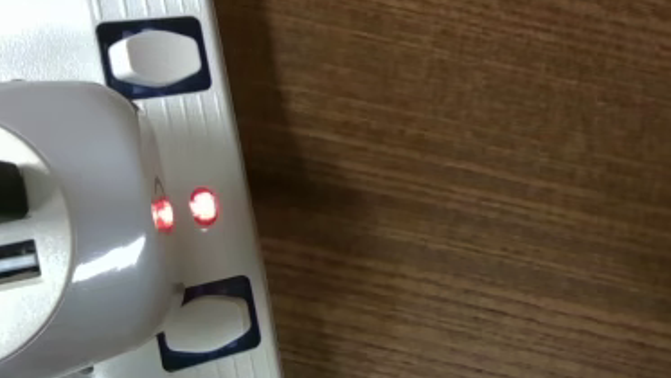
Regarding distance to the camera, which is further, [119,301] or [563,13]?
[563,13]

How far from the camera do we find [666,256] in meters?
0.148

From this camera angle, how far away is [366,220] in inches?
5.53

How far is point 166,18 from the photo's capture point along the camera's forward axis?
0.115m

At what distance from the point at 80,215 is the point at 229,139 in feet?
0.141

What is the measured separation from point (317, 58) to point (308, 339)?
0.220 feet

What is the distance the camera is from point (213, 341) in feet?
0.371

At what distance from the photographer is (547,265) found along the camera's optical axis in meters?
0.145

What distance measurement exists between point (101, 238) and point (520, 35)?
110 mm

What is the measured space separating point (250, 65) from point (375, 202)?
0.044 metres

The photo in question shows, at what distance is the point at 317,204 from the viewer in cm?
13.9

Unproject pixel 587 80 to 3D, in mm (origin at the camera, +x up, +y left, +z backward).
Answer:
(26, -61, -146)

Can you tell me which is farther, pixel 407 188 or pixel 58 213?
pixel 407 188

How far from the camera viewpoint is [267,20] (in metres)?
0.138

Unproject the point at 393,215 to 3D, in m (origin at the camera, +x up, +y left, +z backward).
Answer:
(-0.006, -0.014, -0.141)

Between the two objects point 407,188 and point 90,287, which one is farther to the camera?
point 407,188

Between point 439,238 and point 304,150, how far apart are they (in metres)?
0.039

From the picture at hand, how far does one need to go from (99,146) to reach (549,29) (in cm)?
11.1

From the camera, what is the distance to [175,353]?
111 mm

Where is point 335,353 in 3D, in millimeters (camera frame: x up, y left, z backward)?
(-40, 0, -139)

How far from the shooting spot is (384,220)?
0.141 m
